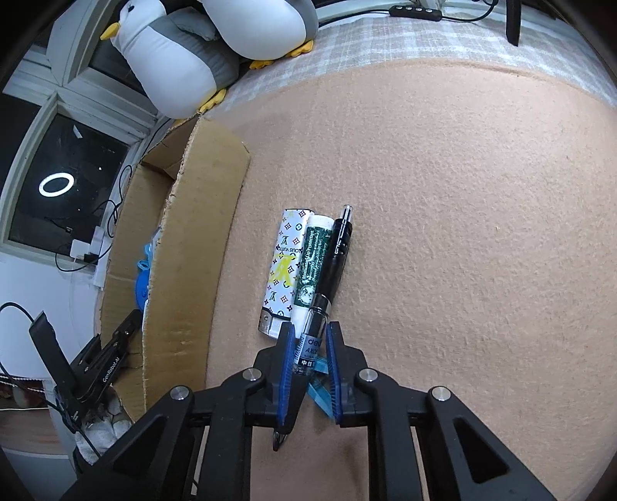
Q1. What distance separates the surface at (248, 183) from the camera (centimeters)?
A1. The surface at (248, 183) sits about 19.1 cm away.

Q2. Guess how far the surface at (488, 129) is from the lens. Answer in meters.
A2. Roughly 0.100 m from the viewpoint.

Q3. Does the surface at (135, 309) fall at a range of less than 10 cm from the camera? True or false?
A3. False

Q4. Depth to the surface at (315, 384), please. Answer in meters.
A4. It's roughly 0.121 m from the lens.

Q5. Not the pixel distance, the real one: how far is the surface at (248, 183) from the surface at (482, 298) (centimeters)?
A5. My estimate is 19.0 cm.

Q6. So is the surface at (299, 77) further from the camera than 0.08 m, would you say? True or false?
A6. True

